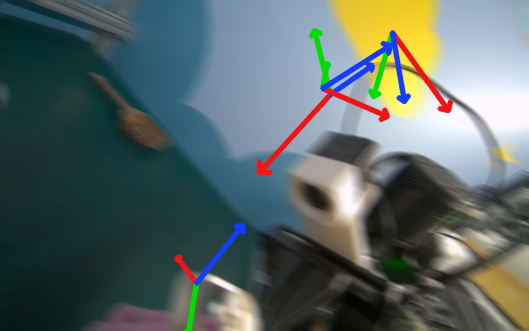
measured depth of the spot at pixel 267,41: 55.6 cm.
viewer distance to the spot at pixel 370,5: 52.2 cm.
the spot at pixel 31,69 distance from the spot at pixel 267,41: 47.2 cm.
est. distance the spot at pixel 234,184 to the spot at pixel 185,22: 42.0 cm.
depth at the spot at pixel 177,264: 36.0 cm.
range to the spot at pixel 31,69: 36.1 cm.
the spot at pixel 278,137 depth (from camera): 61.9 cm.
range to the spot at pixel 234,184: 66.8 cm.
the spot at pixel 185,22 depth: 55.7 cm.
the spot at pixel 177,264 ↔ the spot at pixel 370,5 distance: 65.0 cm.
